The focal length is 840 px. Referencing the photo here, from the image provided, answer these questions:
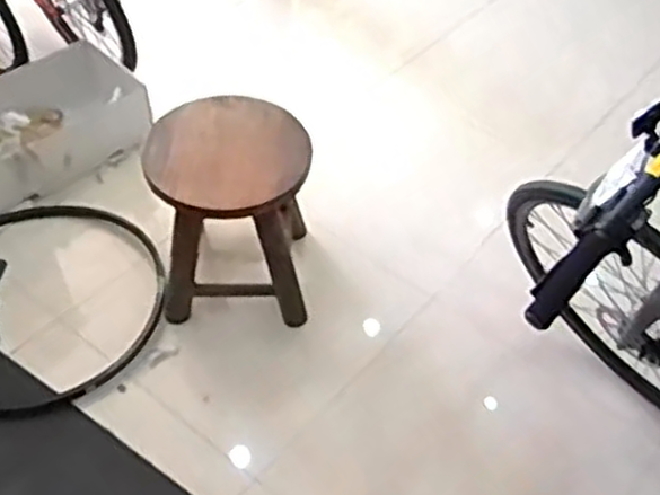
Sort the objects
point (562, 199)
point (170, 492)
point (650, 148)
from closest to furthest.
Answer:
point (650, 148) → point (562, 199) → point (170, 492)

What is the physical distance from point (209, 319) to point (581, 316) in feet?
2.880

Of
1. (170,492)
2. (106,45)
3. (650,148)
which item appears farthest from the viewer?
(106,45)

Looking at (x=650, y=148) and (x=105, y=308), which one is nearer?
(x=650, y=148)

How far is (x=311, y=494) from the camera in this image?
169.6 centimetres

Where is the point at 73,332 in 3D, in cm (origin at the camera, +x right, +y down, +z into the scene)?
(-58.0, 19.2, 195.6)

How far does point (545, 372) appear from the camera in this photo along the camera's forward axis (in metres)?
1.857

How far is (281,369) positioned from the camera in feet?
6.187

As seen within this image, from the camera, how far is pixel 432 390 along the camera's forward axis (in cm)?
180.9

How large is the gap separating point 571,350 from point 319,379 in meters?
0.587

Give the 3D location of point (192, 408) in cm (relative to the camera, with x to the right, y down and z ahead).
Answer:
(-29.5, 34.8, 183.8)

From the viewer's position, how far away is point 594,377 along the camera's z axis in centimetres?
188.0

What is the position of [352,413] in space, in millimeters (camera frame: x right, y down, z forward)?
(49, 356, 1803)

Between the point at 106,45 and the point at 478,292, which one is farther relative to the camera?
the point at 106,45

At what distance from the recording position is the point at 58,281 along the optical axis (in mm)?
2064

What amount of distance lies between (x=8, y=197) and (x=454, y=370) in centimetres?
119.5

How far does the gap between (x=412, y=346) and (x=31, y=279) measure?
0.926m

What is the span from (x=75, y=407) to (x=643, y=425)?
1228 mm

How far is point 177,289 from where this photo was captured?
1.950 meters

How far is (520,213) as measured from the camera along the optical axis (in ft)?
5.367

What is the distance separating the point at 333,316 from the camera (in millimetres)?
1950

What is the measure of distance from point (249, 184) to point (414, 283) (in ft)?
1.731

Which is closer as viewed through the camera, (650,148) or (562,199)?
(650,148)
